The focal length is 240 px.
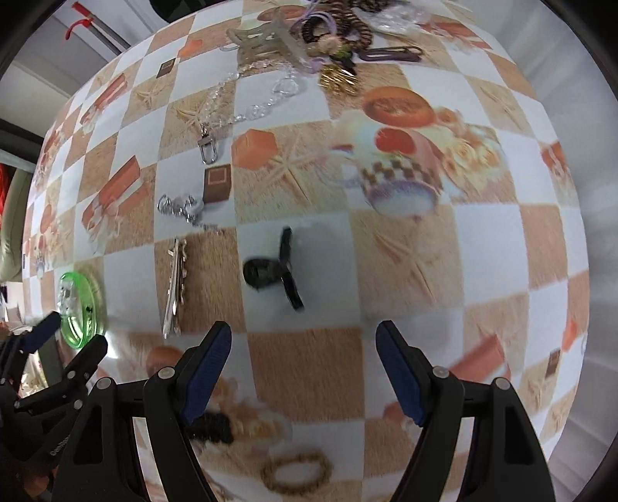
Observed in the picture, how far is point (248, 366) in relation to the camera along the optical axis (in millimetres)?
132

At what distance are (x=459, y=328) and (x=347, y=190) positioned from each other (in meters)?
0.11

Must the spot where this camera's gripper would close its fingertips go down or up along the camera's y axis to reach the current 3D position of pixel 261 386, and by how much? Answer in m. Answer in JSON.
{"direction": "down", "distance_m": 0.039}

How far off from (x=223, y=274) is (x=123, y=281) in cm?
9.4

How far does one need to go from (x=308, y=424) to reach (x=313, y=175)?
0.508 ft

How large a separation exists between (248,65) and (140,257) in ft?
0.58

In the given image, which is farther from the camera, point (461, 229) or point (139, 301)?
point (139, 301)

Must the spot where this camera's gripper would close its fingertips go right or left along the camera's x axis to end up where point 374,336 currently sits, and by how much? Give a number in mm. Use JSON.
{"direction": "right", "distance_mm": 39}

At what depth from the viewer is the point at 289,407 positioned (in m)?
0.13

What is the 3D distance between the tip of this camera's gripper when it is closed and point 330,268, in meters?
0.04

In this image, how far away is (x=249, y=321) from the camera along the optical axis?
0.437ft

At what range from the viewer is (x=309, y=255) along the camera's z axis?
0.13 m

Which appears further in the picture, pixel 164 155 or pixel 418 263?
pixel 164 155

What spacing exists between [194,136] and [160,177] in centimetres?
4.0

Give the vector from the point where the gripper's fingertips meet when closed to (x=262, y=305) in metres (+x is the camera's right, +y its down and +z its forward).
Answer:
(-0.024, -0.012, 0.004)

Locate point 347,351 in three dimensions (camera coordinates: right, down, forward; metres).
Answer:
(0.025, 0.050, 0.126)

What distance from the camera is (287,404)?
12.8 cm

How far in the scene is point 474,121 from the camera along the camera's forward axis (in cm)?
12.1

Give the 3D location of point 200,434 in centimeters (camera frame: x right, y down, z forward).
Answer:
(-7.6, 12.7, 13.0)

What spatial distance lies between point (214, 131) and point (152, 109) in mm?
91

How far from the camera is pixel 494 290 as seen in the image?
11.7 centimetres

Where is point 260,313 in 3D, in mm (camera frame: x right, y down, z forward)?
(-24, 29, 133)

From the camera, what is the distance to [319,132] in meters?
0.13

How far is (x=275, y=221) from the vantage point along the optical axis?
0.13 metres
